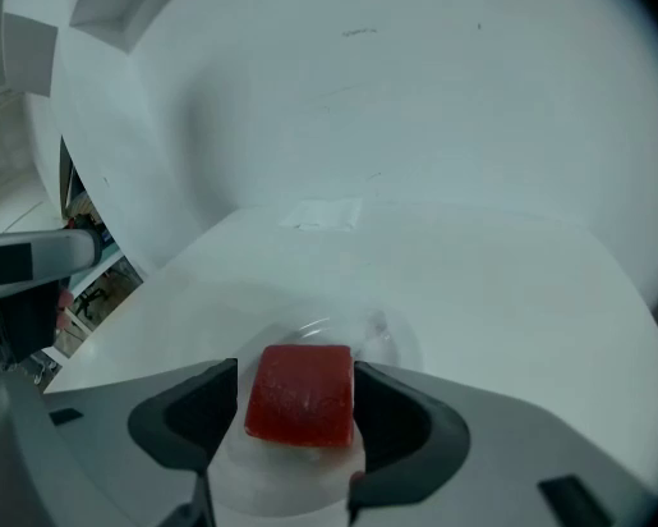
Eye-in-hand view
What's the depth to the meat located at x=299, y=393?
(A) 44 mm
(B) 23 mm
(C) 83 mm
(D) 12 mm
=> C
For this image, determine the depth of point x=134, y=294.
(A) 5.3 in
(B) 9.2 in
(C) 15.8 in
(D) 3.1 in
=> B
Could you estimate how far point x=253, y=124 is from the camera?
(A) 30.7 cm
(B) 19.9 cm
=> A
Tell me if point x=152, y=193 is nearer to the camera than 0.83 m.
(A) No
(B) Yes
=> B
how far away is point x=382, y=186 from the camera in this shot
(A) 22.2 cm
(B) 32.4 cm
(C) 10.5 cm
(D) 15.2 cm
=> B
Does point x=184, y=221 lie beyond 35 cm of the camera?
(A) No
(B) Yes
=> B
